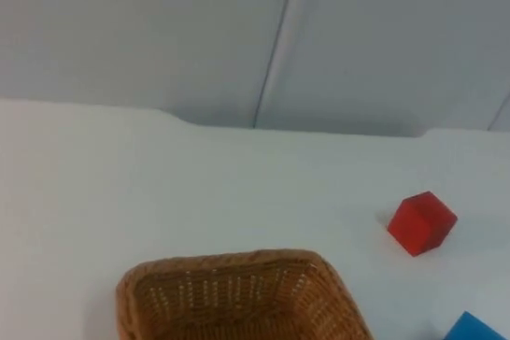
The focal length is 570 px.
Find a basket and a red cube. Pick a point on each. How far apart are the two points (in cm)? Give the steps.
Basket: at (136, 307), depth ≈ 43.7 cm
Red cube: at (423, 222), depth ≈ 64.1 cm
Gap across the image ≈ 27.6 cm
Depth gap = 64.1 − 43.7 = 20.4 cm
Straight-line distance = √(gap across the image² + depth gap²) = √(27.6² + 20.4²) = 34.3 cm
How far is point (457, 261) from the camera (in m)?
0.682
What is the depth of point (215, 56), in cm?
70.0
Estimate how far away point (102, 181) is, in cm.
60.9
